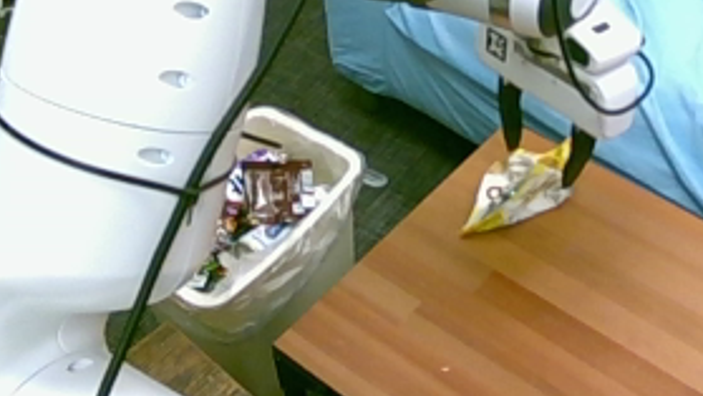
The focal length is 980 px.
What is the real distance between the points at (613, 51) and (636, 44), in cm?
3.0
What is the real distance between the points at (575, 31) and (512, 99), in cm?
16.3
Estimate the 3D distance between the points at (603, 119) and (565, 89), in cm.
5.7
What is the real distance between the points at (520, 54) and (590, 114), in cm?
10.8
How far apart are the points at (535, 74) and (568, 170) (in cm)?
11.0
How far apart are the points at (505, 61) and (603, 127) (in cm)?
14.7
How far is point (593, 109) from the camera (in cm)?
96.4
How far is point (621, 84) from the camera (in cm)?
94.2
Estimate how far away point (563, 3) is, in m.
0.827
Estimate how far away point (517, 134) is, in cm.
110.9
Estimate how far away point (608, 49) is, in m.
0.924
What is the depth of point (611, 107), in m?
0.943
